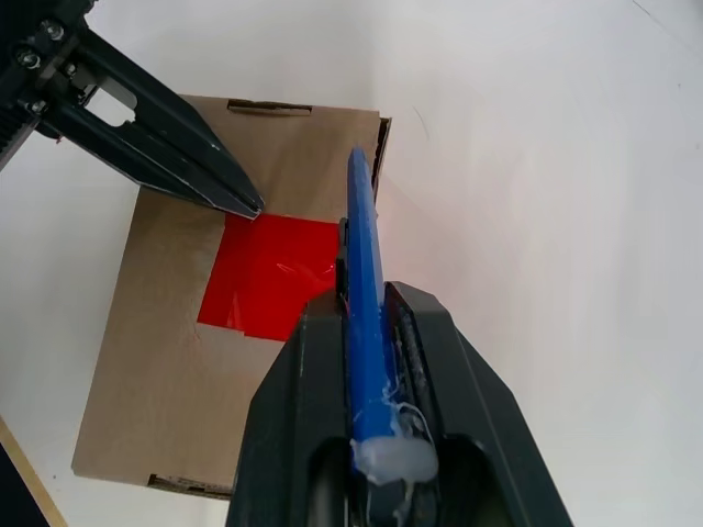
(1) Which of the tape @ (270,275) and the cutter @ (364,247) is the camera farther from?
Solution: tape
